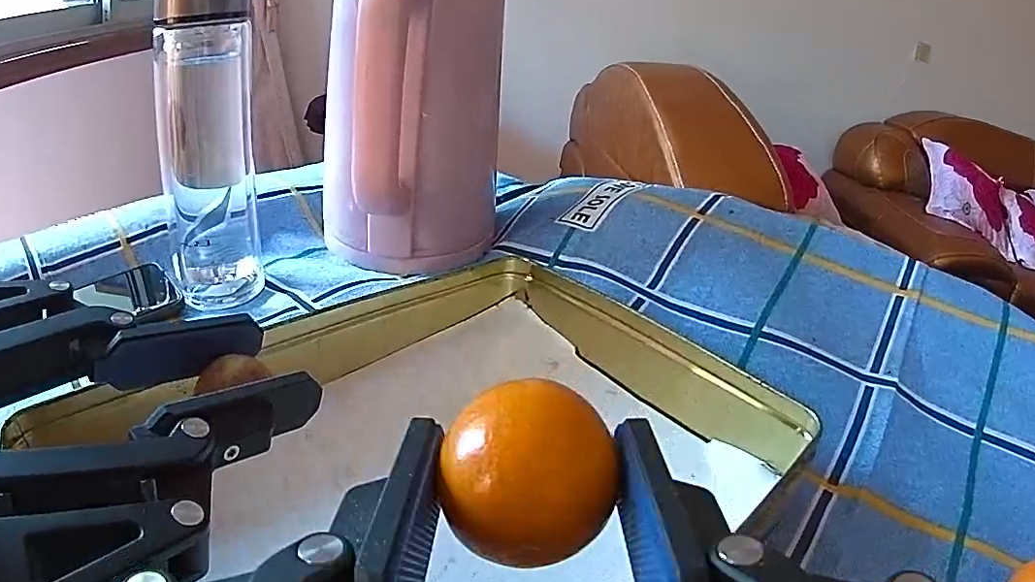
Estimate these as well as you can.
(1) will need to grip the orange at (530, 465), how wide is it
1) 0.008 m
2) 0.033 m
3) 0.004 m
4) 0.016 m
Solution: 2) 0.033 m
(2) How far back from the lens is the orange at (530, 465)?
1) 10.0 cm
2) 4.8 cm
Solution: 1) 10.0 cm
